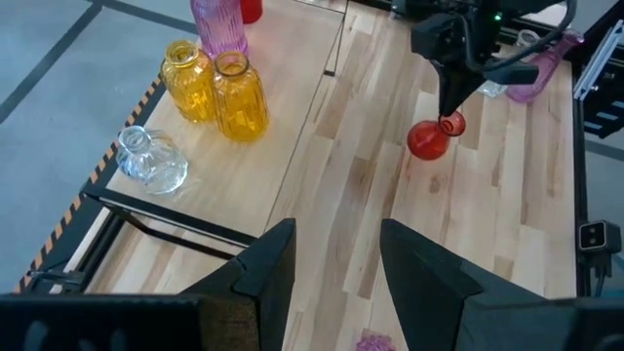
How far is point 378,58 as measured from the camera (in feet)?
2.228

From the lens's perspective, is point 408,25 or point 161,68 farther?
point 408,25

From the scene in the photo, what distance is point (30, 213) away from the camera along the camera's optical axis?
1314 millimetres

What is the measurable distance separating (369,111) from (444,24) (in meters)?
0.261

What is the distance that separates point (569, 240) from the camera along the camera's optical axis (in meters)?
0.538

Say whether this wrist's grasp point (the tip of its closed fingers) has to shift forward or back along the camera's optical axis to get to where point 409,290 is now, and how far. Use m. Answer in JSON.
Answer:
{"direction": "back", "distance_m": 0.028}

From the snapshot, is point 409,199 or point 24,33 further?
point 24,33

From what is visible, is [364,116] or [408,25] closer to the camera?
[364,116]

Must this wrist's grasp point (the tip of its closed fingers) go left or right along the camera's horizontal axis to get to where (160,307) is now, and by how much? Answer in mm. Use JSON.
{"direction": "left", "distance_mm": 27}

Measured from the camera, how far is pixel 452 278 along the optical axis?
0.066m

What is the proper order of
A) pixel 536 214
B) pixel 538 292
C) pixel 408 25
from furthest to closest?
pixel 408 25, pixel 536 214, pixel 538 292

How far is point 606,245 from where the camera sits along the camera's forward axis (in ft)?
1.603

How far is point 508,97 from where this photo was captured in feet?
2.160

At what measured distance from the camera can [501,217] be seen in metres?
0.547

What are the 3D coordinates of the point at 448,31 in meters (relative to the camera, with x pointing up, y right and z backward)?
(0.171, 0.157, -0.365)

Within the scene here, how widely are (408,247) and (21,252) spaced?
169.7cm

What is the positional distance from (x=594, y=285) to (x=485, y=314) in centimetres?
63.5

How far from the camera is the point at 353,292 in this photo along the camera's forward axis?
48.4 centimetres

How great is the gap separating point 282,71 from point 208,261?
310mm

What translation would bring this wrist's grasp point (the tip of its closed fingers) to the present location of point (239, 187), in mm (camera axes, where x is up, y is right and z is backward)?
(8, -101, -275)

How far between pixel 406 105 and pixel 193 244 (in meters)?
0.471

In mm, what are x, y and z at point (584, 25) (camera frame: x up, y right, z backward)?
(330, 586, -677)

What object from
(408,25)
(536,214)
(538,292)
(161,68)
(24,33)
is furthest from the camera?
(24,33)

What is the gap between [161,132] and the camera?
0.358 m

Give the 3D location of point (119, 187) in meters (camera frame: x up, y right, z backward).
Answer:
(-0.011, -0.220, -0.354)

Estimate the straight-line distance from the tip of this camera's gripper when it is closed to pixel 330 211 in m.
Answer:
0.427

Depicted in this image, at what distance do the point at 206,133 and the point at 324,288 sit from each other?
0.285 m
